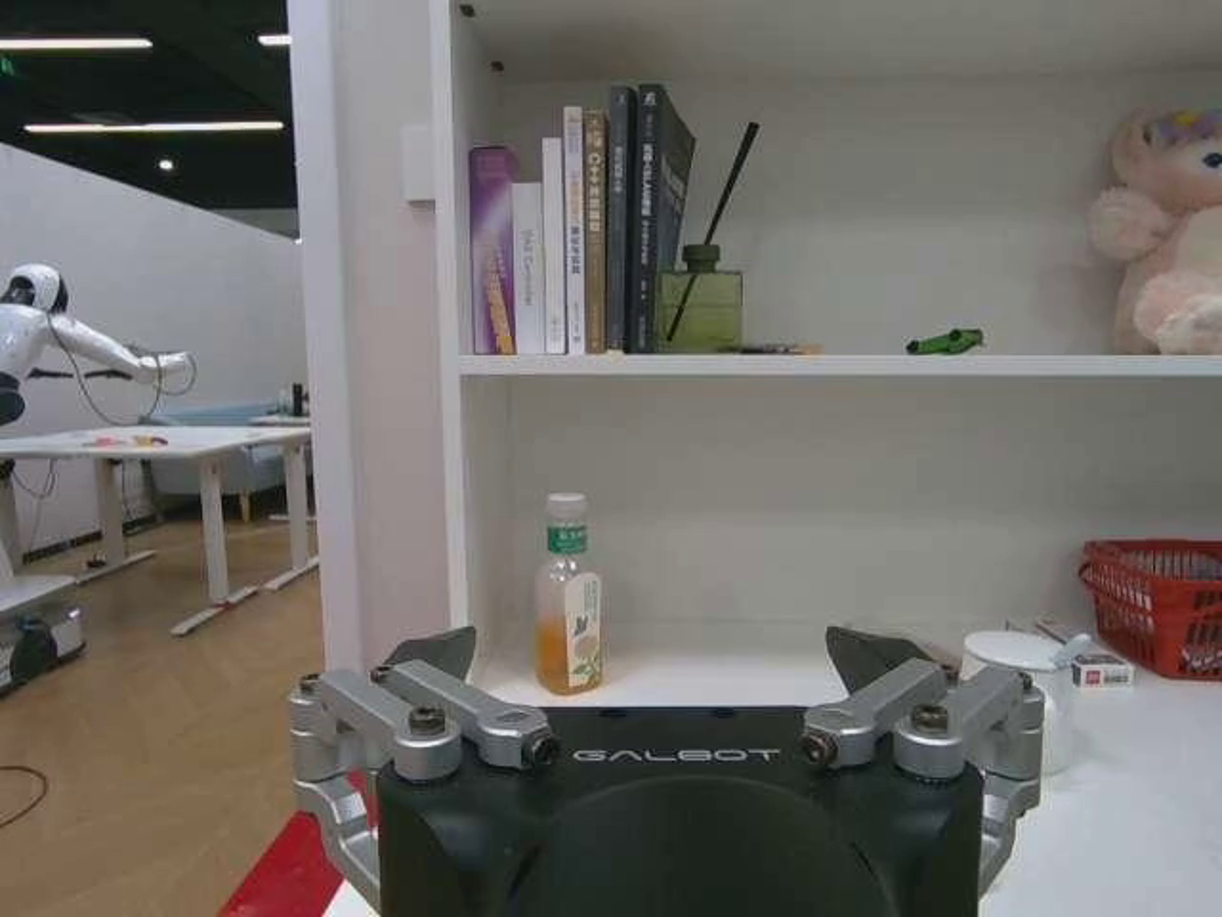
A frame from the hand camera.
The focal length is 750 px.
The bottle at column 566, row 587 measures 6.7cm across.
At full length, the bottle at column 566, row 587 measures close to 20.7cm.
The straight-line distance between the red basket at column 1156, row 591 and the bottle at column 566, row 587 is 63.0cm.
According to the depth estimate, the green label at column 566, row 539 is 76.6cm from the camera.
